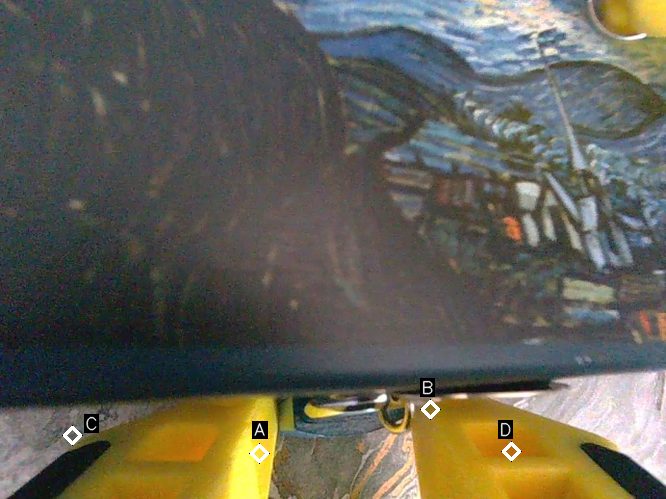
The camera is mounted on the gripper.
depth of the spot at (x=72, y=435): 8 centimetres
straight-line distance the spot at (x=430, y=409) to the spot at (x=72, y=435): 7 centimetres
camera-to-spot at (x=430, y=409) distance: 8 centimetres
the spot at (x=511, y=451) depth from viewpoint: 7 centimetres
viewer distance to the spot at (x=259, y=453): 8 centimetres
